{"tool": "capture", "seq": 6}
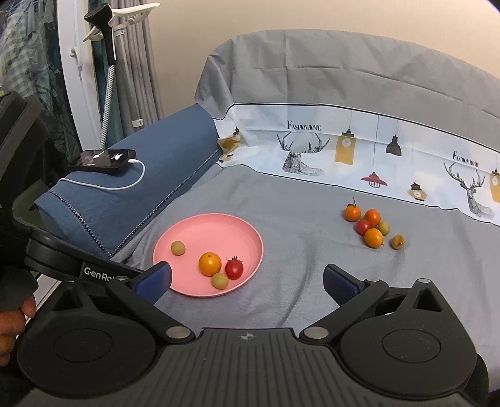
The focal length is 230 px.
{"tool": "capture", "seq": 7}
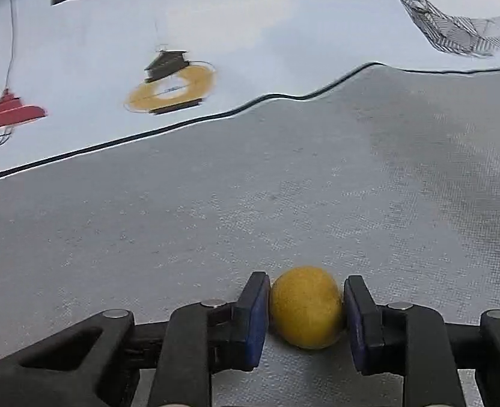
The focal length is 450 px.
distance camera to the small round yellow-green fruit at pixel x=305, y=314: 13.0 centimetres.
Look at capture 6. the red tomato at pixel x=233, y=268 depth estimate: 37.4 centimetres.
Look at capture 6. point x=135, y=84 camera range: 87.0 centimetres.
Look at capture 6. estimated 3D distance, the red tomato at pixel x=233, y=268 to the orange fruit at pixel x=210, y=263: 3.9 centimetres.
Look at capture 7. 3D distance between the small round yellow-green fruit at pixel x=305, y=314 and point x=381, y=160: 11.3 centimetres.
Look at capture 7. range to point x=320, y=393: 13.4 centimetres.
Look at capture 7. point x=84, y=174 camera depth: 24.0 centimetres.
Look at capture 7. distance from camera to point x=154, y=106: 28.2 centimetres.
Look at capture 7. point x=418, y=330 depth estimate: 8.4 centimetres.
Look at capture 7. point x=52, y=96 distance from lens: 31.3 centimetres.
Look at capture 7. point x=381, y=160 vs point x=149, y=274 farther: Point x=381, y=160.
